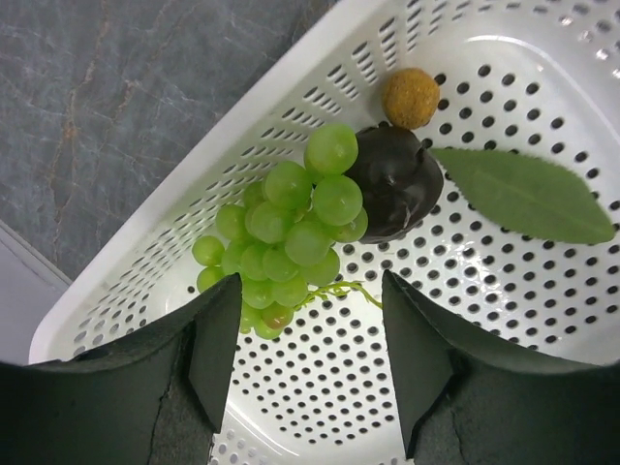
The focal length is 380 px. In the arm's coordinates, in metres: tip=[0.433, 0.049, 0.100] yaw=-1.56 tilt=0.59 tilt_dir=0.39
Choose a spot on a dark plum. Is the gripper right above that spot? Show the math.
Dark plum: pixel (399, 178)
Where the gripper would land: (320, 266)
Gap right in the image: about 0.030 m
Gap up in the image: about 0.037 m
Image right, in the arm's axes = (cos(yaw), sin(yaw)) = (cos(-1.56), sin(-1.56)) = (0.011, -1.000)
Image up, in the arm's axes = (-sin(yaw), cos(yaw)) = (1.000, 0.011)
Move = gap right * image right + gap up * image up = 0.030 * (0.011, -1.000) + 0.037 * (1.000, 0.011) = (0.037, -0.030) m
New position = tip + move = (0.433, 0.049) + (0.037, -0.030) = (0.470, 0.019) m
Distance to move = sqrt(0.037^2 + (-0.030)^2) = 0.048 m
Lined up (within 0.02 m)? 0.048 >= 0.02, so no
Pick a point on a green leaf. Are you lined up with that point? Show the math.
Green leaf: pixel (524, 193)
Where the gripper would land: (320, 266)
Gap right in the image: about 0.092 m
Gap up in the image: about 0.022 m
Image right, in the arm's axes = (cos(yaw), sin(yaw)) = (cos(-1.56), sin(-1.56)) = (0.011, -1.000)
Image up, in the arm's axes = (-sin(yaw), cos(yaw)) = (1.000, 0.011)
Move = gap right * image right + gap up * image up = 0.092 * (0.011, -1.000) + 0.022 * (1.000, 0.011) = (0.023, -0.092) m
New position = tip + move = (0.433, 0.049) + (0.023, -0.092) = (0.456, -0.043) m
Distance to move = sqrt(0.023^2 + (-0.092)^2) = 0.095 m
Lined up (within 0.02 m)? 0.095 >= 0.02, so no
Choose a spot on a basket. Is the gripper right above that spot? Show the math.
Basket: pixel (526, 70)
Where the gripper would land: (320, 266)
Gap right in the image: about 0.084 m
Gap up in the image: about 0.081 m
Image right, in the arm's axes = (cos(yaw), sin(yaw)) = (cos(-1.56), sin(-1.56)) = (0.011, -1.000)
Image up, in the arm's axes = (-sin(yaw), cos(yaw)) = (1.000, 0.011)
Move = gap right * image right + gap up * image up = 0.084 * (0.011, -1.000) + 0.081 * (1.000, 0.011) = (0.082, -0.083) m
New position = tip + move = (0.433, 0.049) + (0.082, -0.083) = (0.515, -0.034) m
Distance to move = sqrt(0.082^2 + (-0.083)^2) = 0.117 m
Lined up (within 0.02 m)? 0.117 >= 0.02, so no
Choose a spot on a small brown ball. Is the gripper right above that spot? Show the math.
Small brown ball: pixel (410, 97)
Where the gripper would land: (320, 266)
Gap right in the image: about 0.032 m
Gap up in the image: about 0.069 m
Image right, in the arm's axes = (cos(yaw), sin(yaw)) = (cos(-1.56), sin(-1.56)) = (0.011, -1.000)
Image up, in the arm's axes = (-sin(yaw), cos(yaw)) = (1.000, 0.011)
Move = gap right * image right + gap up * image up = 0.032 * (0.011, -1.000) + 0.069 * (1.000, 0.011) = (0.069, -0.031) m
New position = tip + move = (0.433, 0.049) + (0.069, -0.031) = (0.502, 0.018) m
Distance to move = sqrt(0.069^2 + (-0.031)^2) = 0.076 m
Lined up (within 0.02 m)? 0.076 >= 0.02, so no
